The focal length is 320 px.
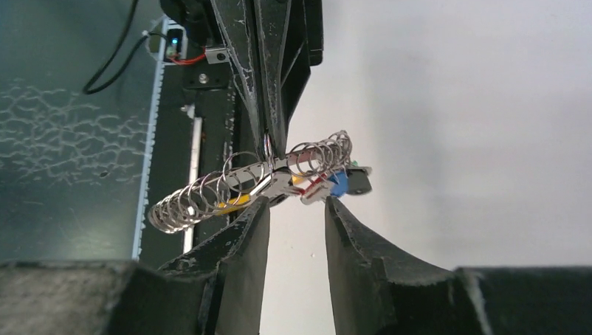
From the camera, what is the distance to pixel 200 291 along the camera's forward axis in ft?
0.143

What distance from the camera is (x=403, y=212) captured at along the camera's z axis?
0.412 meters

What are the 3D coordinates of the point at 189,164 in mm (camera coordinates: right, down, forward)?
(-151, -4, 452)

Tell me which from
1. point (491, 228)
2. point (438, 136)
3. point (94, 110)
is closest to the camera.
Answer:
point (491, 228)

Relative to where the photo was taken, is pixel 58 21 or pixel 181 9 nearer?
pixel 181 9

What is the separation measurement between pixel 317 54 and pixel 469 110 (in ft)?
1.088

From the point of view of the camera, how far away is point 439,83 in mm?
461

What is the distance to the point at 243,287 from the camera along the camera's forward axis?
7.5 cm

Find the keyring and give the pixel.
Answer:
(243, 184)

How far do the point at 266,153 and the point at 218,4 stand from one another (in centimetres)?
7.7

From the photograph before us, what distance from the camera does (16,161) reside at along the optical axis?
47.6 centimetres

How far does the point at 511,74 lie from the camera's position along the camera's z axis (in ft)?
1.498

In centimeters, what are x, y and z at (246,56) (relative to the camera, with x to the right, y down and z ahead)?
(-2.4, -5.5, 15.8)

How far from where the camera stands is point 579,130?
425 millimetres

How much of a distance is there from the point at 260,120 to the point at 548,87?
0.484m

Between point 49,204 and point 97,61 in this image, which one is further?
point 97,61

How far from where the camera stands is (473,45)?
47.5cm

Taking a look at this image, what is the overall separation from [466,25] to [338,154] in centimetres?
43.2
